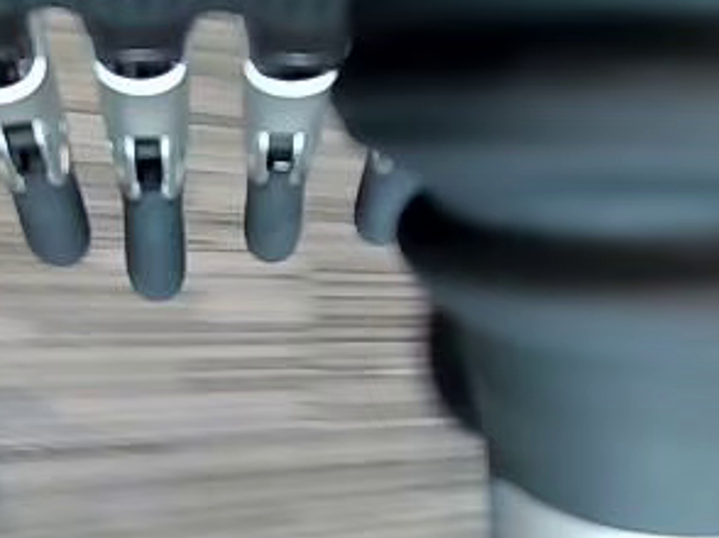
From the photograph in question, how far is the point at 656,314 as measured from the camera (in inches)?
2.17

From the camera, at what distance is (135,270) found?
175mm

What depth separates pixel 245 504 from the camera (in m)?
0.62

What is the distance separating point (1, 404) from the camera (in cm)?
52.5

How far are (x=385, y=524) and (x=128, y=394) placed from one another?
28.3 cm

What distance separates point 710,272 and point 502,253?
0.54 inches

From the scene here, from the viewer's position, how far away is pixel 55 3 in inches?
3.46

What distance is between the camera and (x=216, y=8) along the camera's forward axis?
0.09 m

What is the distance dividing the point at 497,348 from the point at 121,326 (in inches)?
22.74

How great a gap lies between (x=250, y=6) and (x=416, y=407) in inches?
27.35

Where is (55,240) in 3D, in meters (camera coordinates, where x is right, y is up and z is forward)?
(-0.071, 0.007, 0.168)

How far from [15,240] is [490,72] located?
0.59 meters

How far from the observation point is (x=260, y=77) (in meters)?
0.14

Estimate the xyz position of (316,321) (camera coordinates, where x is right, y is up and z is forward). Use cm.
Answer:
(-4.1, -5.0, 71.2)

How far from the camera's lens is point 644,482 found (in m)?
0.06

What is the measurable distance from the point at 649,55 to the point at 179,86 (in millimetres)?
116

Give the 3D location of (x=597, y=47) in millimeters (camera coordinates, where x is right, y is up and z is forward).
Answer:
(14, 13, 52)

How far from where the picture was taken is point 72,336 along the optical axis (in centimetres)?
57.4
